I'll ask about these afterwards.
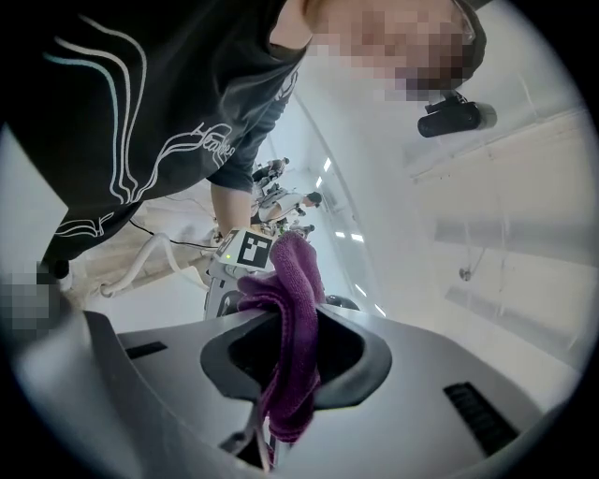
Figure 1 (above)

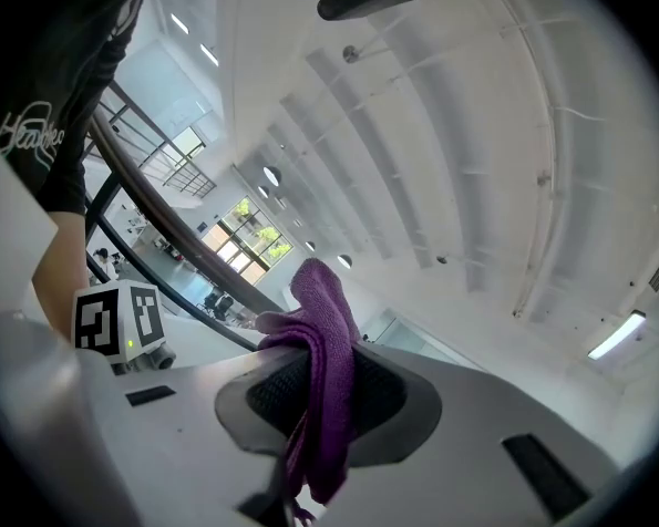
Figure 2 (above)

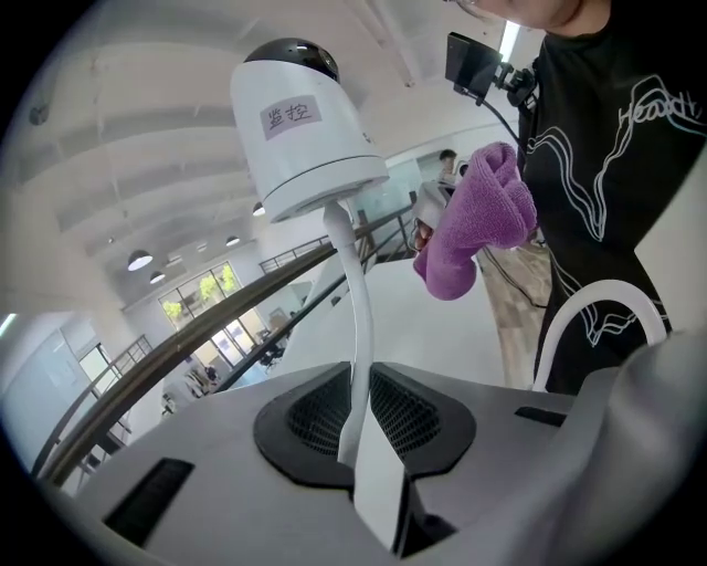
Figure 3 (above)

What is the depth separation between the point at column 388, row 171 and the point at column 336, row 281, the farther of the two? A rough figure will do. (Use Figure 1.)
About 5.3 m further away.

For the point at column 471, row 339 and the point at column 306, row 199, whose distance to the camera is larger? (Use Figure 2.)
I'd go with the point at column 306, row 199.

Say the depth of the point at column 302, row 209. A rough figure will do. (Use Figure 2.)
About 7.2 m from the camera.

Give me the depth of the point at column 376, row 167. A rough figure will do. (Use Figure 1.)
About 2.3 m from the camera.

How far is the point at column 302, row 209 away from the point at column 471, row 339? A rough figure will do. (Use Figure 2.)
roughly 7.4 m

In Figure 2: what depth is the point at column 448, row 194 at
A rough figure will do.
I'd estimate 2.4 m.

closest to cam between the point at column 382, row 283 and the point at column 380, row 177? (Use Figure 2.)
That's the point at column 380, row 177.

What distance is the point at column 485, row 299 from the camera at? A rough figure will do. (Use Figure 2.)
Close to 3.1 m.

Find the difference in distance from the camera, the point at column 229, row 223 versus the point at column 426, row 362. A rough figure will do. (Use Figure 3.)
Roughly 5.3 m farther from the camera.

